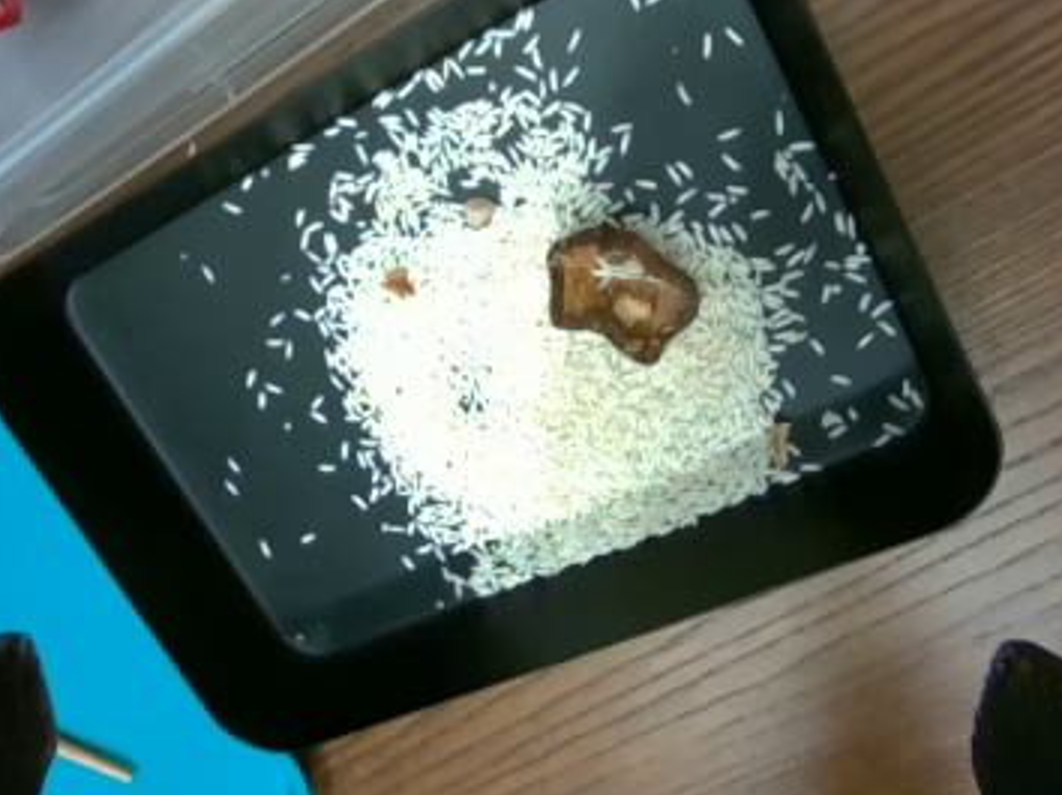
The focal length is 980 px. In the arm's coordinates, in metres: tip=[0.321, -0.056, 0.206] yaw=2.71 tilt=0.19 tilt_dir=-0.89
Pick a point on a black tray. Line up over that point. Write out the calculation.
Black tray: pixel (313, 649)
Where the gripper would land: (629, 215)
Error right in the image ≈ -0.112 m
Error up in the image ≈ -0.173 m
Image right, in the arm's axes = (cos(yaw), sin(yaw)) = (cos(2.71), sin(2.71)) = (-0.908, 0.418)
Image up, in the arm's axes = (-sin(yaw), cos(yaw)) = (-0.418, -0.908)
Move = error right * image right + error up * image up = -0.112 * (-0.908, 0.418) + (-0.173) * (-0.418, -0.908) = (0.174, 0.110) m
Target = tip + move = (0.321, -0.056) + (0.174, 0.110) = (0.495, 0.054) m
Length of the move = sqrt(0.174^2 + 0.110^2) = 0.206 m
Lined up before the move (within 0.02 m)? 0.206 >= 0.02, so no
